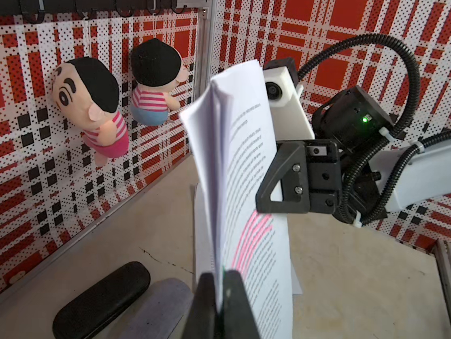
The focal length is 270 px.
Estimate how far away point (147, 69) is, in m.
0.56
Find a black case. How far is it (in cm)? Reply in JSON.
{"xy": [104, 300], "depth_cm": 45.4}
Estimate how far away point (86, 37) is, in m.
0.50
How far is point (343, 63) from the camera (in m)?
0.68
